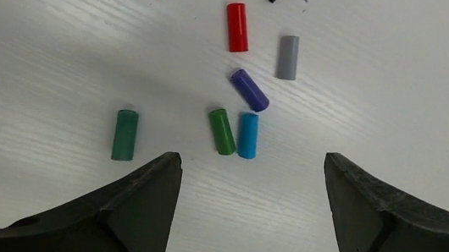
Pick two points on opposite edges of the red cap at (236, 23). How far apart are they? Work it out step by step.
Actual span: about 3.0 cm
Opposite edges: (236, 3), (238, 52)
Apparent span = sqrt((238 - 236)^2 + (52 - 3)^2) = 49 px
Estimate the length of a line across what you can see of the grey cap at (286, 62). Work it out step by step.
Actual span: about 2.9 cm
Opposite edges: (285, 79), (290, 36)
Apparent span = sqrt((290 - 285)^2 + (79 - 36)^2) = 43 px
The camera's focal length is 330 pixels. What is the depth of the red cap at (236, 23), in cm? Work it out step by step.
Depth = focal length * actual span / apparent span = 330 * 3.0 / 49 = 20.2 cm
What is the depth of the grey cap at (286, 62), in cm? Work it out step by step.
Depth = focal length * actual span / apparent span = 330 * 2.9 / 43 = 22.3 cm
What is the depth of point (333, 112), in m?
0.25
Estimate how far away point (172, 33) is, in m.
0.20
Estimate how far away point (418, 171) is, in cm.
29.8
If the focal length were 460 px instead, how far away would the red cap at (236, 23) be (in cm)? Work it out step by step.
Depth = focal length * actual span / apparent span = 460 * 3.0 / 49 = 28.2 cm
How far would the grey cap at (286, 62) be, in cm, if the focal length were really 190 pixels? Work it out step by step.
Depth = focal length * actual span / apparent span = 190 * 2.9 / 43 = 12.8 cm
